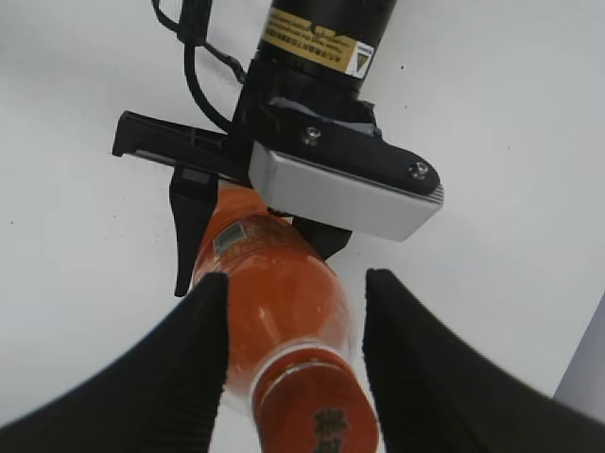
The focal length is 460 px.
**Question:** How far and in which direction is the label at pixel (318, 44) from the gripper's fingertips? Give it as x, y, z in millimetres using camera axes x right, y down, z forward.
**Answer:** (7, -94, 73)

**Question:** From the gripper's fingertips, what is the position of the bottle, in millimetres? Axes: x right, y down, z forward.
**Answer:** (-2, 13, -14)

